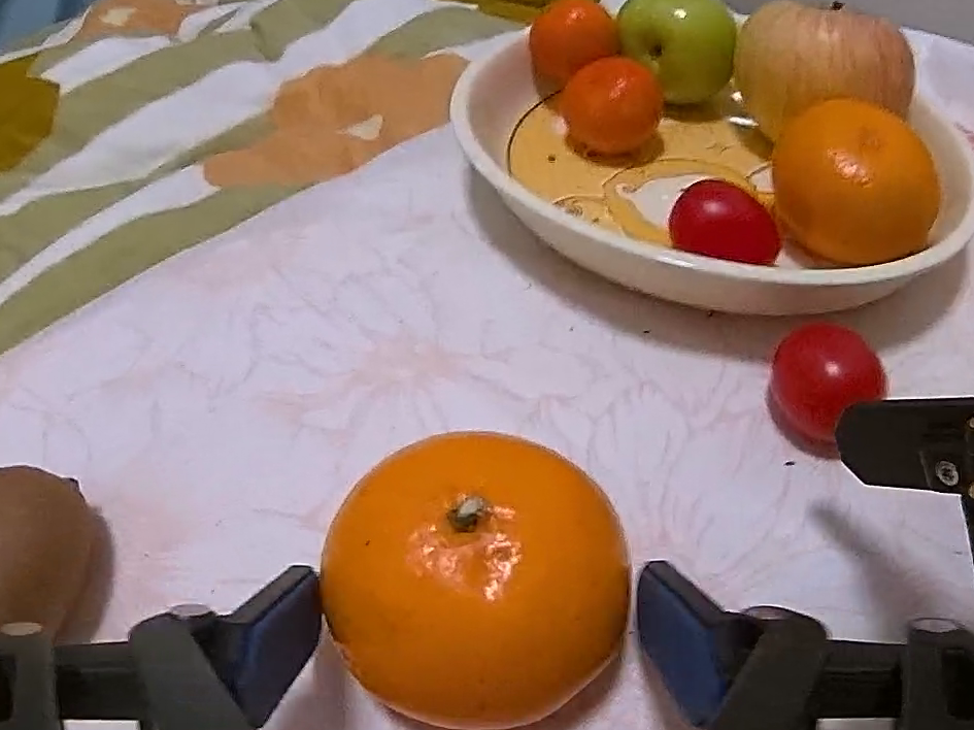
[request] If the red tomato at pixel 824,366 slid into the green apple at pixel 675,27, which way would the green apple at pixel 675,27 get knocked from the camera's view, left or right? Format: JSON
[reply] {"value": "left"}
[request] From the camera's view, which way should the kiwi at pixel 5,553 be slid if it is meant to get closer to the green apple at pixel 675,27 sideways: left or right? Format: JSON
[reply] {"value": "right"}
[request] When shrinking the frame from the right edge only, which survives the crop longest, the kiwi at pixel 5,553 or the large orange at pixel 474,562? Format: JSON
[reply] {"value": "the kiwi"}
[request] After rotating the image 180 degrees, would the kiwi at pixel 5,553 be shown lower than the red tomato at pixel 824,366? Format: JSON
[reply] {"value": "no"}
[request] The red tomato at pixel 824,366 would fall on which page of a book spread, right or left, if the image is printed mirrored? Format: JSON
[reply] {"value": "left"}
